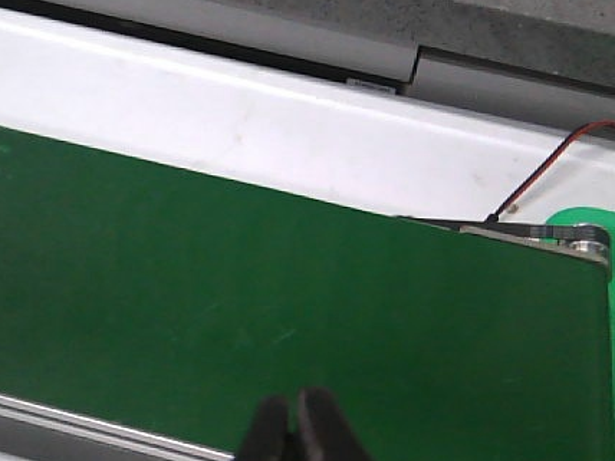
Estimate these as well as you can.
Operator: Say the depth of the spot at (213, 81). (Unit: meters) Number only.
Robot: 0.528
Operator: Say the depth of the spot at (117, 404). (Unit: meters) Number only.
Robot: 0.290
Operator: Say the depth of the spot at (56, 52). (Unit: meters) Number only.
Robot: 0.530
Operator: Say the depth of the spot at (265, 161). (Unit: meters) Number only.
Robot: 0.481
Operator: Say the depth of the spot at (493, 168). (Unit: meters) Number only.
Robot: 0.499
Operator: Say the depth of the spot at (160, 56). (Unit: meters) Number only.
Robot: 0.539
